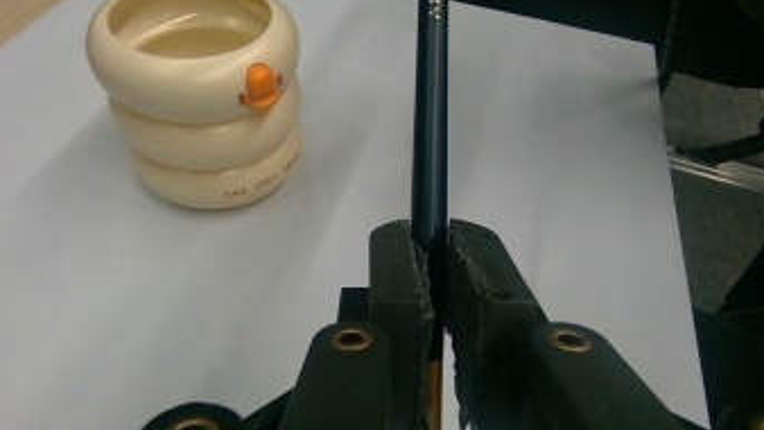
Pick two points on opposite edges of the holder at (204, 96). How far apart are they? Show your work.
True size ≈ 9.5 cm
Opposite edges: (108, 94), (300, 89)
Size in pixels = √((300 − 108)² + (94 − 89)²) = 192 px
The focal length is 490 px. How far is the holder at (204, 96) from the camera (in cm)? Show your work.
Distance = focal length × true size / size in pixels = 490 × 9.5 / 192 = 24.2 cm
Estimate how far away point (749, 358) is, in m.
0.353
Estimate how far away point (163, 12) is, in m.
0.269
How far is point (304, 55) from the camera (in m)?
0.390
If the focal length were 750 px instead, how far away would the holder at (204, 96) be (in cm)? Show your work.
Distance = focal length × true size / size in pixels = 750 × 9.5 / 192 = 37.1 cm
